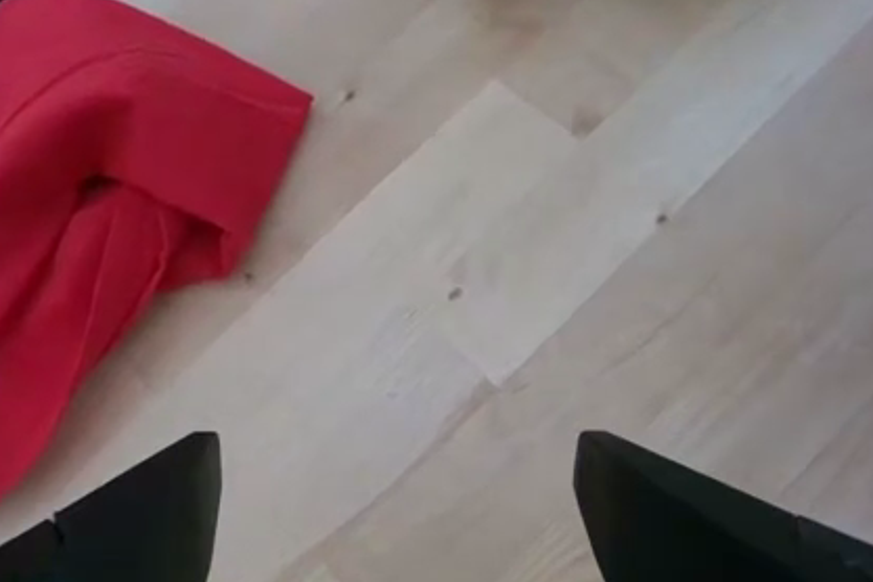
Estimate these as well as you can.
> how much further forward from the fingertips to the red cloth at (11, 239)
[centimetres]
approx. 17 cm
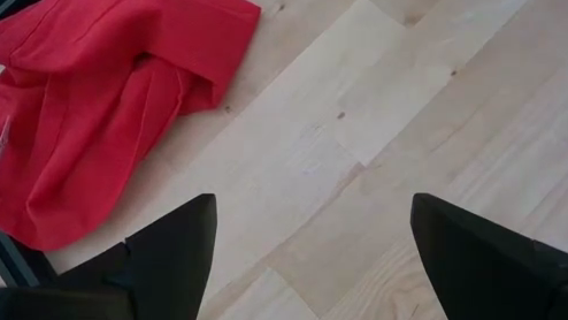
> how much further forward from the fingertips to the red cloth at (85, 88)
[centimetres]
approx. 17 cm
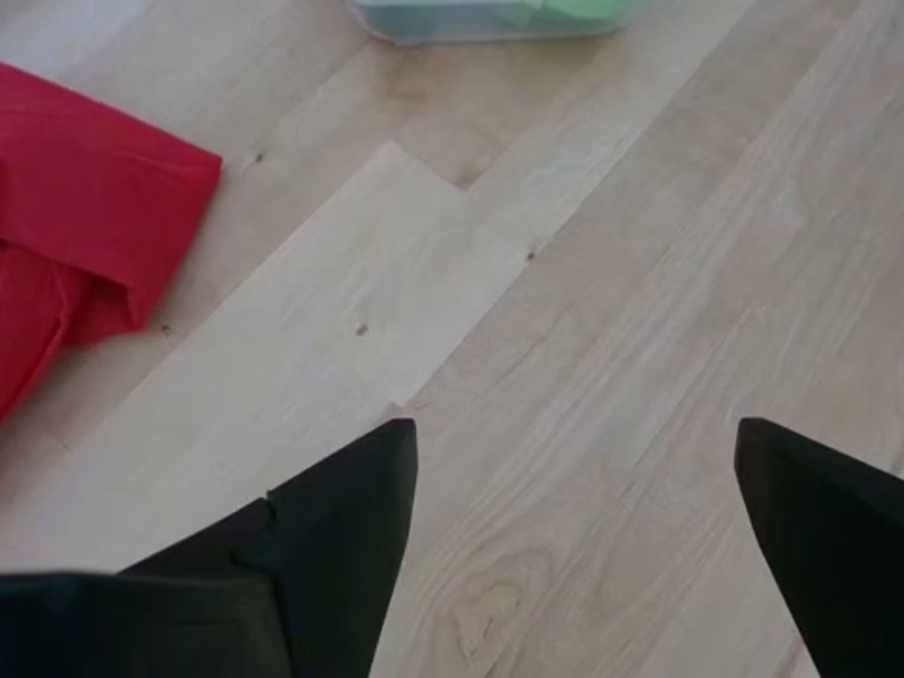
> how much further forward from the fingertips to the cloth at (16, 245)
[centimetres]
approx. 13 cm
